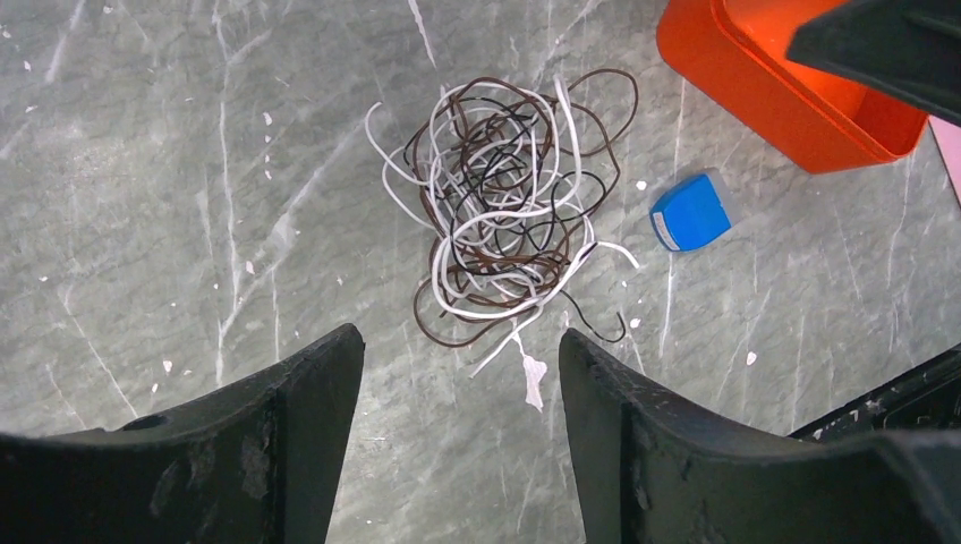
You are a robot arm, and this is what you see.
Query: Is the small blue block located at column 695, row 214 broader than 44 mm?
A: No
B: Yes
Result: B
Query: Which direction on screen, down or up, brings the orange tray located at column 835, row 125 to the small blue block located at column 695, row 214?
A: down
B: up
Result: A
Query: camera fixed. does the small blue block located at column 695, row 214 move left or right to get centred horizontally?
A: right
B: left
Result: B
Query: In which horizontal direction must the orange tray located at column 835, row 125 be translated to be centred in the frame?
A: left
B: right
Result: A
